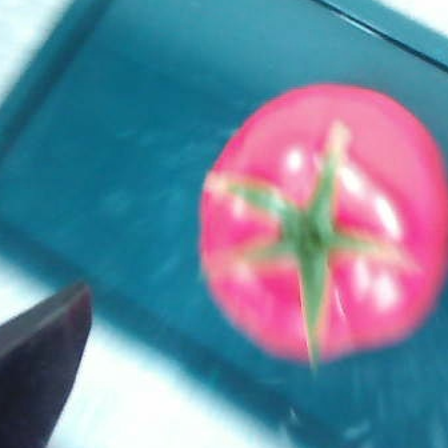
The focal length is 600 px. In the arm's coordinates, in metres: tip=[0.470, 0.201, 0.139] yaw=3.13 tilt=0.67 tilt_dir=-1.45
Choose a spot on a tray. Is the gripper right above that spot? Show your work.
Tray: at (100, 103)
Going straight down, the gripper lands at: (312, 307)
Gap right in the image ≈ -0.087 m
Gap up in the image ≈ 0.079 m
Image right, in the arm's axes = (cos(yaw), sin(yaw)) = (cos(3.13), sin(3.13)) = (-1.000, 0.012)
Image up, in the arm's axes = (-sin(yaw), cos(yaw)) = (-0.012, -1.000)
Move = gap right * image right + gap up * image up = -0.087 * (-1.000, 0.012) + 0.079 * (-0.012, -1.000) = (0.086, -0.080) m
Goal = tip + move = (0.470, 0.201) + (0.086, -0.080) = (0.556, 0.121) m
Length of the move = sqrt(0.086^2 + (-0.080)^2) = 0.117 m
Lined up (within 0.02 m)? 0.117 >= 0.02, so no
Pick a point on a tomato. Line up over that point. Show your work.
Tomato: at (323, 222)
Going straight down, the gripper lands at: (312, 307)
Gap right in the image ≈ 0.003 m
Gap up in the image ≈ 0.021 m
Image right, in the arm's axes = (cos(yaw), sin(yaw)) = (cos(3.13), sin(3.13)) = (-1.000, 0.012)
Image up, in the arm's axes = (-sin(yaw), cos(yaw)) = (-0.012, -1.000)
Move = gap right * image right + gap up * image up = 0.003 * (-1.000, 0.012) + 0.021 * (-0.012, -1.000) = (-0.003, -0.021) m
Goal = tip + move = (0.470, 0.201) + (-0.003, -0.021) = (0.467, 0.180) m
Length of the move = sqrt((-0.003)^2 + (-0.021)^2) = 0.021 m
Lined up already (within 0.02 m)? 0.021 >= 0.02, so no
